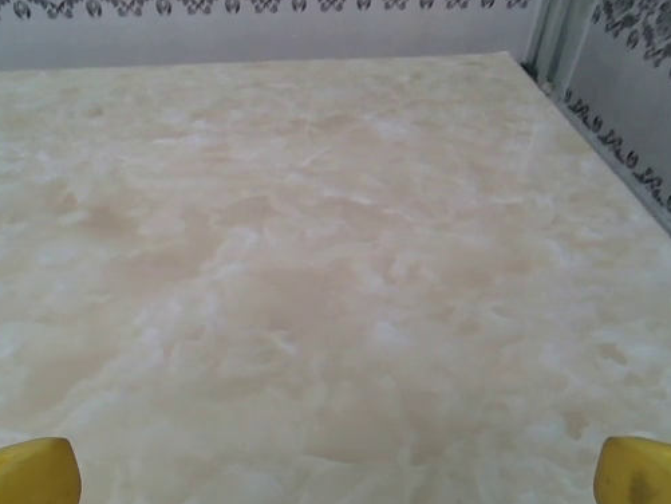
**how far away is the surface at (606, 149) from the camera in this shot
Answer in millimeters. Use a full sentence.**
The camera is separated from the surface at (606, 149) by 481 mm.

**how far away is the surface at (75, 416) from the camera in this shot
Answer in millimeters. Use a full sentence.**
The camera is separated from the surface at (75, 416) by 221 mm.

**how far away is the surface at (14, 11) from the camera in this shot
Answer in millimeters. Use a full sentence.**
The camera is separated from the surface at (14, 11) by 452 mm.

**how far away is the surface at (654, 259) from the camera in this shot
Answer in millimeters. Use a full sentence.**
The camera is separated from the surface at (654, 259) by 305 mm.

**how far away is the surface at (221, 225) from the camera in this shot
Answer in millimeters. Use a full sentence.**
The camera is separated from the surface at (221, 225) by 313 mm.

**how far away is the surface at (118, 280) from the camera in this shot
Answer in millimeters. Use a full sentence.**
The camera is separated from the surface at (118, 280) by 279 mm.

